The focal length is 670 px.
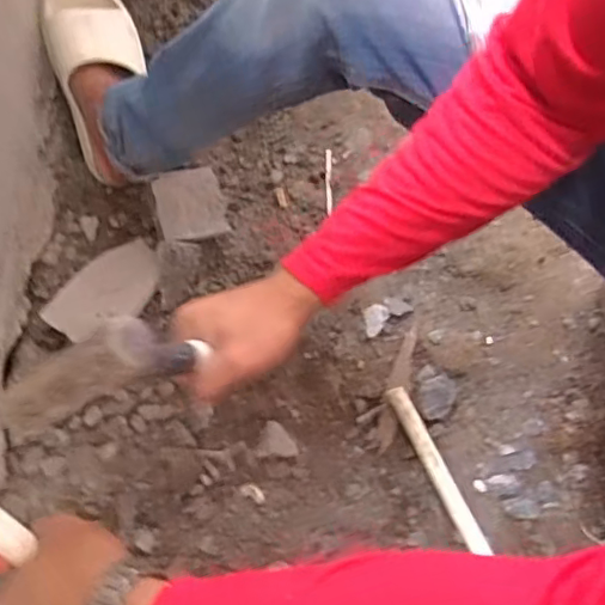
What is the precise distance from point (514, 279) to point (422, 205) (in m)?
0.415

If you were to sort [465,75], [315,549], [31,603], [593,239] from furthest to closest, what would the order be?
1. [315,549]
2. [593,239]
3. [465,75]
4. [31,603]

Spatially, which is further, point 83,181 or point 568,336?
point 83,181

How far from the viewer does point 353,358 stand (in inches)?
32.06

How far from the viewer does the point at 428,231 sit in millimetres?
461

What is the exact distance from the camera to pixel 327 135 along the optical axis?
948mm

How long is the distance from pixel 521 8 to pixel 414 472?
51.7cm

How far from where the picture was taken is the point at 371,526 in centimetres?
73.4

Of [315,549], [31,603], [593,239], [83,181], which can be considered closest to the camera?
[31,603]

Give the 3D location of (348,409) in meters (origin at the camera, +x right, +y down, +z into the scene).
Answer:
(0.053, 0.125, 0.785)

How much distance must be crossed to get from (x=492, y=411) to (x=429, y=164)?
0.424 meters

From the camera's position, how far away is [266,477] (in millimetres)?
750

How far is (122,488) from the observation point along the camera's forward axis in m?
0.748

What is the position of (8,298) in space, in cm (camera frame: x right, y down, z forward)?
(-33.4, -0.5, 74.6)

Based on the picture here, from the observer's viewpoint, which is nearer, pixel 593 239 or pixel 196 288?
pixel 593 239

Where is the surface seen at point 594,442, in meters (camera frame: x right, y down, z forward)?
(0.325, 0.157, 0.760)

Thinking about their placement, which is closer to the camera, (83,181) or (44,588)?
(44,588)

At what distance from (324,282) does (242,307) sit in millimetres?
60

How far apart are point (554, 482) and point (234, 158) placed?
1.884ft

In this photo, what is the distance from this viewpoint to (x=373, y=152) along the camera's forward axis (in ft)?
3.022

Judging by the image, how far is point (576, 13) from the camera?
13.85 inches

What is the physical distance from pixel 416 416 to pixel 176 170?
422mm

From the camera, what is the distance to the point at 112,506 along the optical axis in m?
0.737
